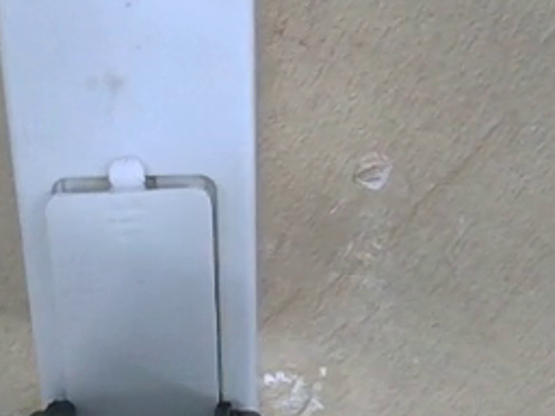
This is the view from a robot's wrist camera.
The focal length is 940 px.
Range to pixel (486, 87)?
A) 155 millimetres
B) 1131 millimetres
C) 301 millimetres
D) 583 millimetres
A
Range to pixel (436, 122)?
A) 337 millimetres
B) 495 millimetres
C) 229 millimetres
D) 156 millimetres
D
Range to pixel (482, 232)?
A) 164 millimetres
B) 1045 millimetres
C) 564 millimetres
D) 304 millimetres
A
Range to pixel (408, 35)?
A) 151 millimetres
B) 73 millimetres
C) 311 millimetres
A
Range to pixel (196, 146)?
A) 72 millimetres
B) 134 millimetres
B
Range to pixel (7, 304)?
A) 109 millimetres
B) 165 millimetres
B
